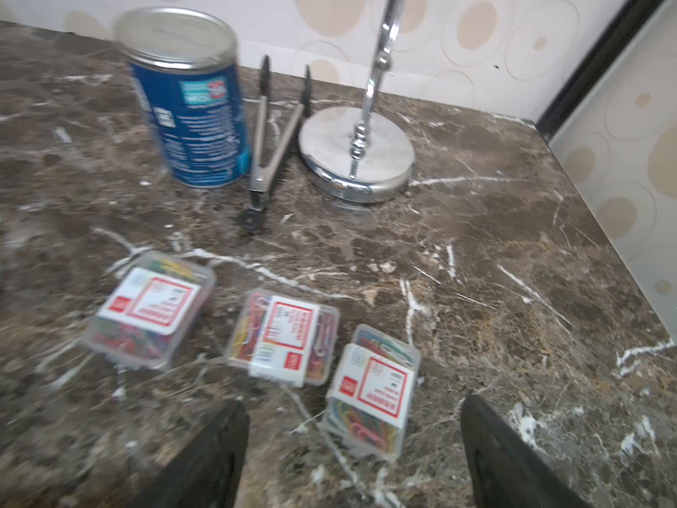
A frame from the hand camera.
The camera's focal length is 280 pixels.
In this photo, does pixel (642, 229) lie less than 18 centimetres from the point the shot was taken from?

no

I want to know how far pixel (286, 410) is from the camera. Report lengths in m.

0.197 metres.

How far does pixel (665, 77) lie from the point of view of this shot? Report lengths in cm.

That's 35.9 centimetres.

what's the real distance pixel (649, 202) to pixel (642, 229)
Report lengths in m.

Somewhere around 0.036 metres.

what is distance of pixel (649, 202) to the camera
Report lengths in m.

It's 0.368 metres away.

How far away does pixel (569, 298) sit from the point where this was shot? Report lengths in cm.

It's roughly 28.6 centimetres from the lens.

